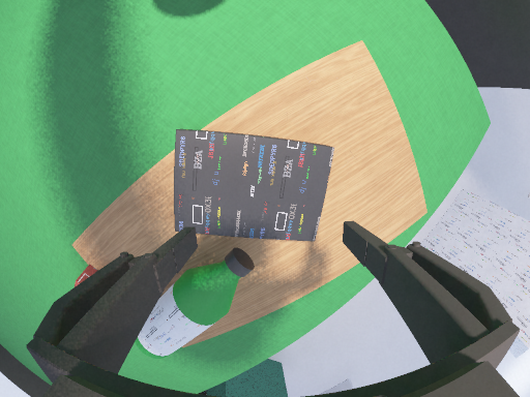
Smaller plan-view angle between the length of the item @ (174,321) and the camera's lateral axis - 46°
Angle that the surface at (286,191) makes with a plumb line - 90°
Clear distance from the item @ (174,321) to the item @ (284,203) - 0.01 meters
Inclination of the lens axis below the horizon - 70°
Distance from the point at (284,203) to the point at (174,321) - 0.18 meters
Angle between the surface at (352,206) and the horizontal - 0°
